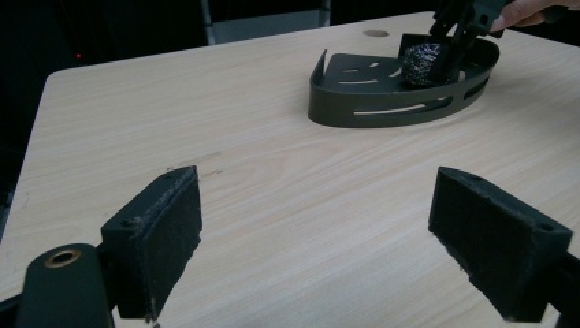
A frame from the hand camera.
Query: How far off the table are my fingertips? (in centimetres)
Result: 10.0cm
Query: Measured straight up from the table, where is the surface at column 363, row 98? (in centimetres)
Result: 3.4cm
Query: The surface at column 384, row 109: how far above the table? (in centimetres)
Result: 1.8cm
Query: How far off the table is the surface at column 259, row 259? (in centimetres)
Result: 0.0cm
